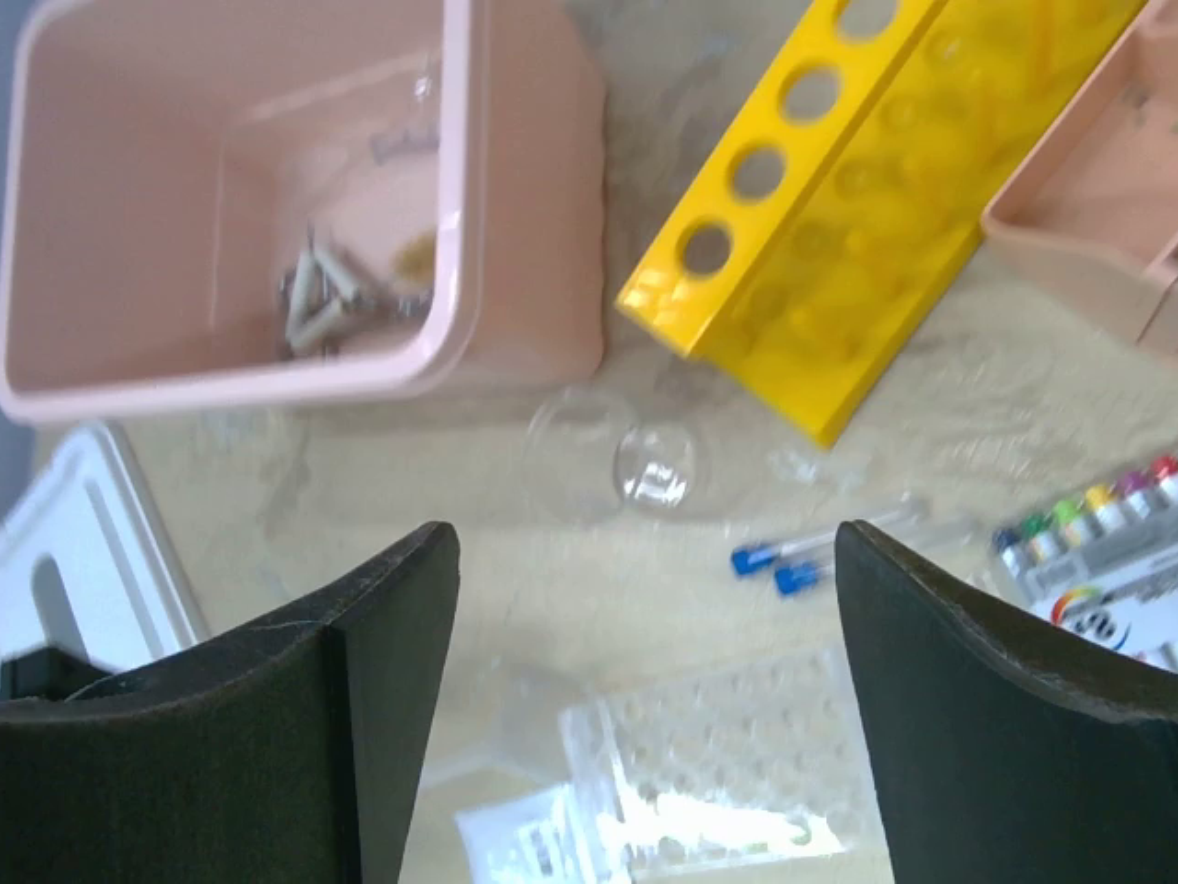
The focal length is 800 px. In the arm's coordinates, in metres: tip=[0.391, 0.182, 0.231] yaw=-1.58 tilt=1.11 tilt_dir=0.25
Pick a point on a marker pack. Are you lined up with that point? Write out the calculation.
Marker pack: at (1177, 562)
Where the gripper would land if lowered straight down: (879, 557)
Gap right in the image ≈ 0.107 m
Gap up in the image ≈ -0.003 m
Image right, in the arm's axes = (cos(yaw), sin(yaw)) = (cos(-1.58), sin(-1.58)) = (-0.009, -1.000)
Image up, in the arm's axes = (-sin(yaw), cos(yaw)) = (1.000, -0.009)
Move = gap right × image right + gap up × image up = 0.107 × (-0.009, -1.000) + (-0.003) × (1.000, -0.009) = (-0.004, -0.107) m
Target = tip + move = (0.391, 0.182) + (-0.004, -0.107) = (0.387, 0.075) m
Distance to move = √((-0.004)² + (-0.107)²) = 0.107 m
Lined up (within 0.02 m)? 0.107 ≥ 0.02, so no
